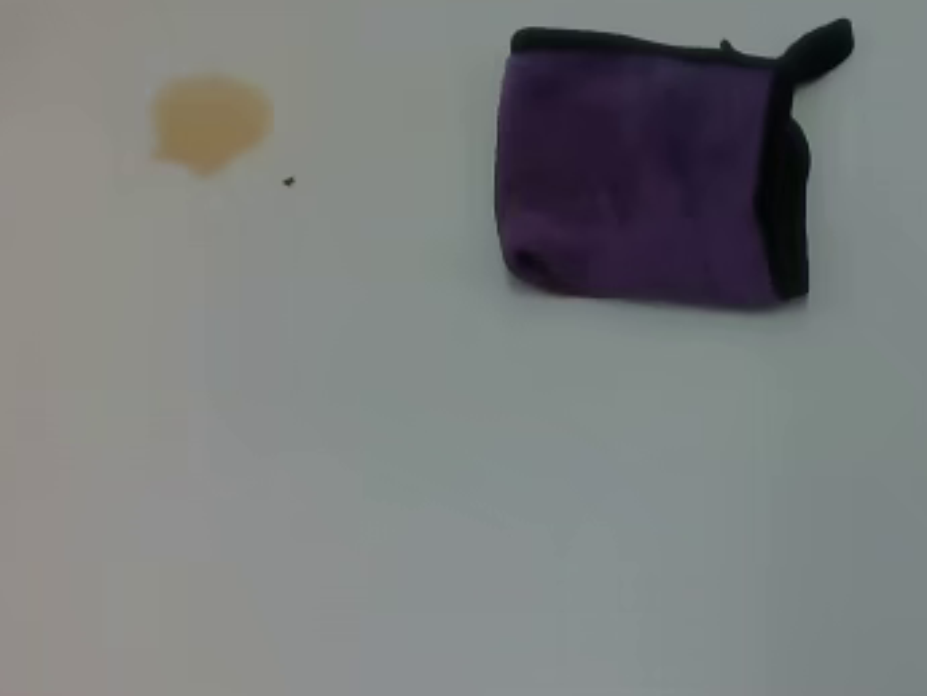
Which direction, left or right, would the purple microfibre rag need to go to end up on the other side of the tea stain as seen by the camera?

left

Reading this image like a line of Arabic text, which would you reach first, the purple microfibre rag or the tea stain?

the purple microfibre rag

